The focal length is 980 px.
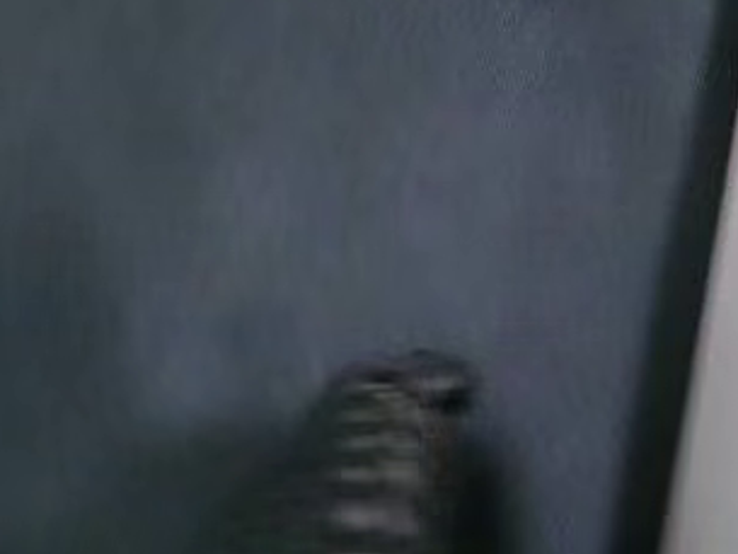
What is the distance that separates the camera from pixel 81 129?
131 mm

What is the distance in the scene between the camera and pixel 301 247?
0.124 metres

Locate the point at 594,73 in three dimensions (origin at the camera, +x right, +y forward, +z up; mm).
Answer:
(30, 127, 27)

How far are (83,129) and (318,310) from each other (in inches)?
1.52

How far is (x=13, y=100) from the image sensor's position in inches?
5.24

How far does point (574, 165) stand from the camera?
0.408 feet

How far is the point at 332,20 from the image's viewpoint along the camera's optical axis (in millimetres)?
132

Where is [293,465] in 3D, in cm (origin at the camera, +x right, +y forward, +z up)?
(-0.6, 7.5, -1.4)

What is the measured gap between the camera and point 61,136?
5.16 inches

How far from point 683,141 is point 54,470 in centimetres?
8.7

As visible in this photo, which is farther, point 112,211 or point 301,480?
point 112,211

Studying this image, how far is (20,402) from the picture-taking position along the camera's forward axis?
12.5 centimetres

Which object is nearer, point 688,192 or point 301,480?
point 301,480

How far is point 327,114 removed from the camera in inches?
5.05

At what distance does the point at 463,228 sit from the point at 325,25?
0.033 metres

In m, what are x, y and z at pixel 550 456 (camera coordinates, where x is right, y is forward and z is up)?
(0.021, 0.113, -0.021)

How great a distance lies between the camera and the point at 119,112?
0.430 ft

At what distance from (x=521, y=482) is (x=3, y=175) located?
0.247 ft

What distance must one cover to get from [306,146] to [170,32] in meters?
0.024

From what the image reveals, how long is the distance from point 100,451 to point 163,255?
0.025 metres

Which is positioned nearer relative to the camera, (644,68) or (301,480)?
(301,480)
